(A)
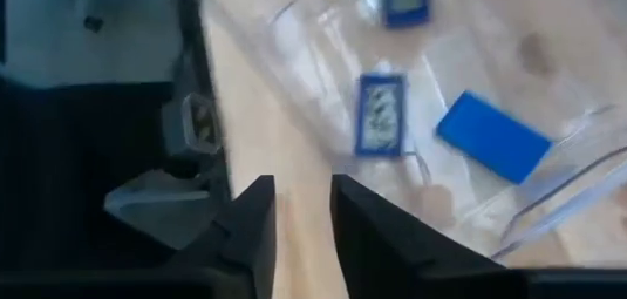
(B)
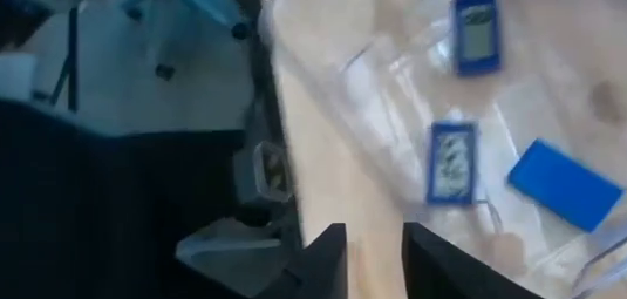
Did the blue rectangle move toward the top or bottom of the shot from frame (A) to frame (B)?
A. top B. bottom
B
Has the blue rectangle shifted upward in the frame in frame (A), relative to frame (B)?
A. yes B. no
A
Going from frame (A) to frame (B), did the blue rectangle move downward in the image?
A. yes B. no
A
